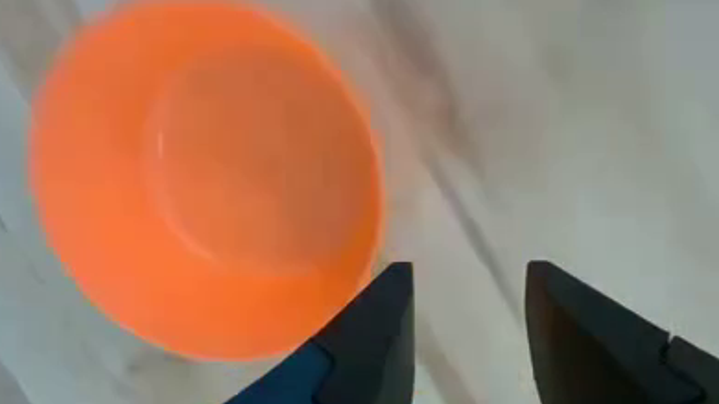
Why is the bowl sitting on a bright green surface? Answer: The surface under the bowl isn't bright green; it's a pale, whitish grey with darker streaks.
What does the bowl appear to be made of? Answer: It seems to be made of smooth plastic.
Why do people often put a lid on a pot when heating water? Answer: A lid keeps heat and steam in, so the water boils faster.
Is the camera more than 500 millimetres away from the orange mini bowl at x=205, y=166? Answer: No
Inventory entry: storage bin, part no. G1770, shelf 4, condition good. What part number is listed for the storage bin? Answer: G1770
How much distance separates the camera from the point at x=563, y=154? Report lengths in mm. No need to be exact. Say it as you would aloud. Answer: Two hundred five millimetres
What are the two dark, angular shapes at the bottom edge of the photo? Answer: They look like the fingers of the gripper that the camera is mounted on.
